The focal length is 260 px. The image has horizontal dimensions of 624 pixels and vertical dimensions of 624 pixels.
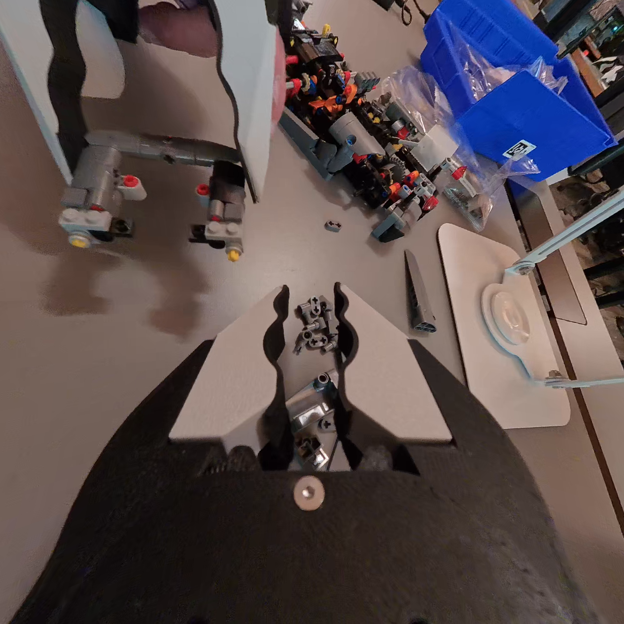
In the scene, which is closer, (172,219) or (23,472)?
(23,472)

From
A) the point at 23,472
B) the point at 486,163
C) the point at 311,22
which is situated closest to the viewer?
the point at 23,472

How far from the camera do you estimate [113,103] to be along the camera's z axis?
182mm

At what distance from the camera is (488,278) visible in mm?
314

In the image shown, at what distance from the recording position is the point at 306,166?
0.246m

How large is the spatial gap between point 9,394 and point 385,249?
26.8 centimetres

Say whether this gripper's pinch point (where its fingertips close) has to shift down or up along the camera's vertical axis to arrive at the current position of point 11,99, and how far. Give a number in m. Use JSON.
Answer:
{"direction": "up", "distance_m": 0.111}

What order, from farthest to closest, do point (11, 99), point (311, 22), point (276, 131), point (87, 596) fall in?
point (311, 22) → point (276, 131) → point (11, 99) → point (87, 596)

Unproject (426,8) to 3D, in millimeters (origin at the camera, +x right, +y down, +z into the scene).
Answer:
(252, -666, 575)

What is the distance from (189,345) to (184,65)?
0.239 m

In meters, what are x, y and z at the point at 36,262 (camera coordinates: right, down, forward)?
(-0.143, -0.026, 0.136)

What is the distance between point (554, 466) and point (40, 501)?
39.4 cm

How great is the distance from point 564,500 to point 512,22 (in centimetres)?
67.5

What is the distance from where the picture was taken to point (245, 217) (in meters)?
0.200

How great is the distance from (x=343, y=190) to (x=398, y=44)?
1.258 feet

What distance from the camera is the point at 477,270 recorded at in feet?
1.015

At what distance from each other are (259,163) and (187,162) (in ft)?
0.120

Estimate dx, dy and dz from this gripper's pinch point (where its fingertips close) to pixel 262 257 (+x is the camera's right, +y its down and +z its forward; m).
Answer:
(-0.038, -0.026, 0.042)

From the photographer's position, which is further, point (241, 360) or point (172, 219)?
point (172, 219)

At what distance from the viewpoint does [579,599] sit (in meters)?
0.041

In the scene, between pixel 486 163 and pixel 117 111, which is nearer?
pixel 117 111

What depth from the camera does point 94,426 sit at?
0.125 metres

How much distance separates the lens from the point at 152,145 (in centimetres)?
12.3

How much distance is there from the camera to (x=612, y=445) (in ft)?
1.048

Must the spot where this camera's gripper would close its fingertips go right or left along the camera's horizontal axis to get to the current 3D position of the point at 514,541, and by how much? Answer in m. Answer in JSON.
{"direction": "right", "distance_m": 0.036}

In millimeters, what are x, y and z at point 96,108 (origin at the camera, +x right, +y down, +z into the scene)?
(-145, -137, 176)

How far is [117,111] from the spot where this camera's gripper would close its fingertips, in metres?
0.186
